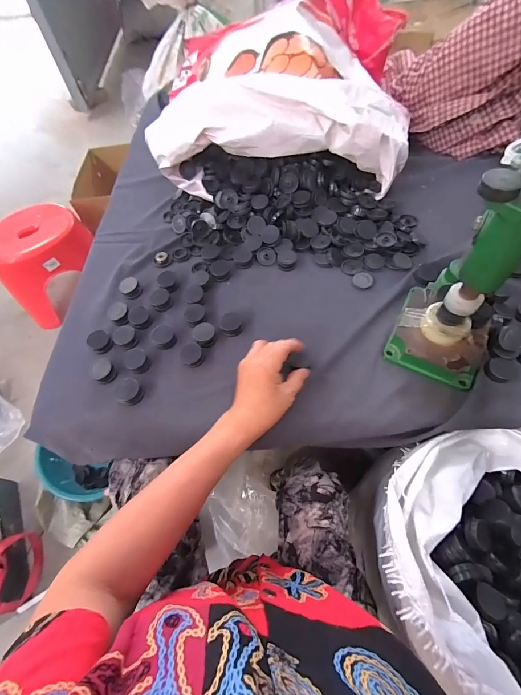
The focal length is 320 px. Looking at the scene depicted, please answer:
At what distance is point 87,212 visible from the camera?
123.2cm

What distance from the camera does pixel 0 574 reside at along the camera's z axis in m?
0.66

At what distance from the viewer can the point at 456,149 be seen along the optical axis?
68.1cm

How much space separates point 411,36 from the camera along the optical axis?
1399 mm

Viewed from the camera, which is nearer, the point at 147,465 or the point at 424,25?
the point at 147,465

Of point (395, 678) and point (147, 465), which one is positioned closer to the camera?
point (395, 678)

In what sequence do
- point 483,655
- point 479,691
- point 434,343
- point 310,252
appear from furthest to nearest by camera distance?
point 310,252 > point 434,343 > point 483,655 > point 479,691

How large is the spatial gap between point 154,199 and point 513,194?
2.477 ft

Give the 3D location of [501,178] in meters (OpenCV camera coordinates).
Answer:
(0.213, -0.150, 0.287)

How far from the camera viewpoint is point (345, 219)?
1.842 feet

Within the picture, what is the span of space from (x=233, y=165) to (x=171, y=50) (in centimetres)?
56.2

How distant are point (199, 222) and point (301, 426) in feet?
1.33

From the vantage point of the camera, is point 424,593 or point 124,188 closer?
point 424,593

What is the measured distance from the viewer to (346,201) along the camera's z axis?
590mm

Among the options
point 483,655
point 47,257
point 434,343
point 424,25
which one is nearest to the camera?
point 483,655

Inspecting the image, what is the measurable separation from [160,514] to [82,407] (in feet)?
0.65

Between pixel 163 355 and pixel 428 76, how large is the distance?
28.93 inches

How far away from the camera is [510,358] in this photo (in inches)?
17.58

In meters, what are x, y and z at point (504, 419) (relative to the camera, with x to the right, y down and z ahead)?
(0.309, 0.091, 0.410)

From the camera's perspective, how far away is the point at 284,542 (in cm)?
44.0

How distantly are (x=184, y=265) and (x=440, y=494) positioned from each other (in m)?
0.52

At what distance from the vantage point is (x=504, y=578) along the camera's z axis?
367 mm

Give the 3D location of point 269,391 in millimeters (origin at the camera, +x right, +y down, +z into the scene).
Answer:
(11, 51, 376)
